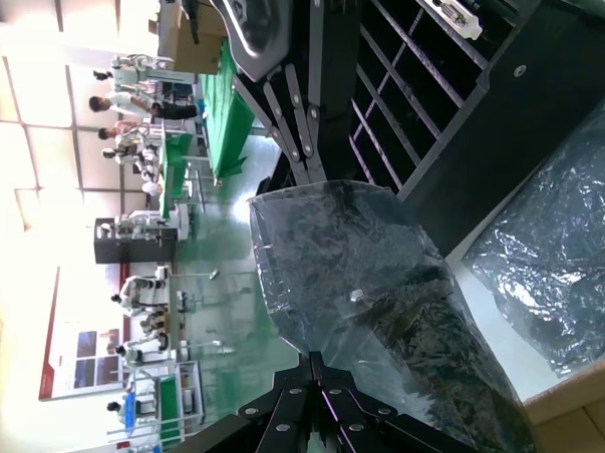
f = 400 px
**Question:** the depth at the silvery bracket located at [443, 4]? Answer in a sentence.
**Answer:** The camera is separated from the silvery bracket located at [443, 4] by 14.7 inches.

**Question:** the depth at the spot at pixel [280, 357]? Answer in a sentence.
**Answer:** The camera is separated from the spot at pixel [280, 357] by 132.0 inches.

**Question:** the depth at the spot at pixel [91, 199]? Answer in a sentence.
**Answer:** The camera is separated from the spot at pixel [91, 199] by 338.7 inches.

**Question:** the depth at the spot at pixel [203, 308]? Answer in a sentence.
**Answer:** The camera is separated from the spot at pixel [203, 308] by 249.1 inches.

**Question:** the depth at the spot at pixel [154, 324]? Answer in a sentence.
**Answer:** The camera is separated from the spot at pixel [154, 324] by 190.4 inches.

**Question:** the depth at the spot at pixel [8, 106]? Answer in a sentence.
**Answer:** The camera is separated from the spot at pixel [8, 106] by 255.7 inches.

